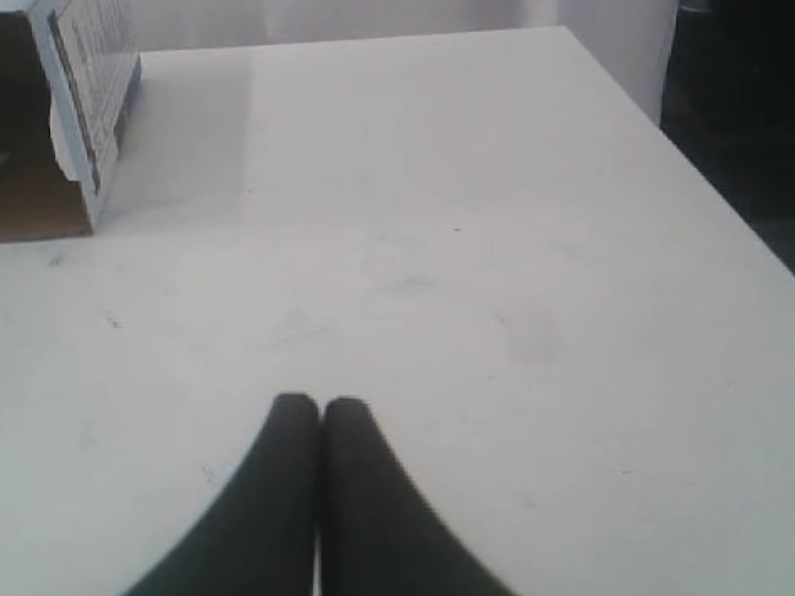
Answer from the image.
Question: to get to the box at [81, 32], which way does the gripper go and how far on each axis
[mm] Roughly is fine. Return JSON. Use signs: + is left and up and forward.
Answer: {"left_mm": 132, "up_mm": 18, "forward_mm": 383}

